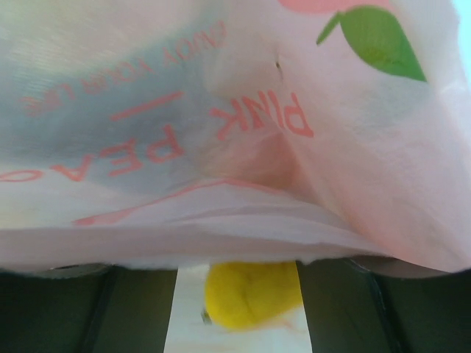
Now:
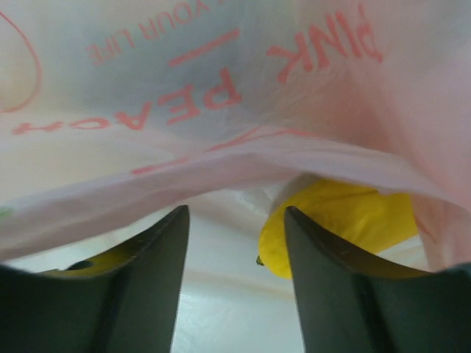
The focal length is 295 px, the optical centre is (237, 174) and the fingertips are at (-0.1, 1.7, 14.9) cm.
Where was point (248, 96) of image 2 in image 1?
[190, 150]
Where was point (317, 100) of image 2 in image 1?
[251, 151]
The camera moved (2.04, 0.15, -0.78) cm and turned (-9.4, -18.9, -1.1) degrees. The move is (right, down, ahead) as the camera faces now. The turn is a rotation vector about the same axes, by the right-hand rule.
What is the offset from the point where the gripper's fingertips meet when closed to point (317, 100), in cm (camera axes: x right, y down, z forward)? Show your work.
Same point in image 1: (251, 151)
Lens distortion: small
Without the rotation = (251, 151) rotated by (9.4, 18.9, 1.1) degrees = (357, 98)
Shift in x = 357 - 317 = 40 px
Pixels from centre = 357 - 237 = 120 px
Depth = (focal length * move right - pixels from centre * move ahead) / shift = (295 * 2.04 - 120 * (-0.78)) / 40 = (601.8 - (-93.6)) / 40 = 695.4 / 40 = 17.4 cm
Right of the camera = (x - centre x) * depth / focal length = (317 - 237) * 17.4 / 295 = 4.7 cm
Down from the camera = (y - centre y) * depth / focal length = (100 - 174) * 17.4 / 295 = -4.4 cm
From the fingertips = (right, down, depth) - fingertips = (4.7, -4.4, 17.4) - (-0.1, 1.7, 14.9) = (4.8, -6.1, 2.5) cm
Would closing now pinch that exact spot? no
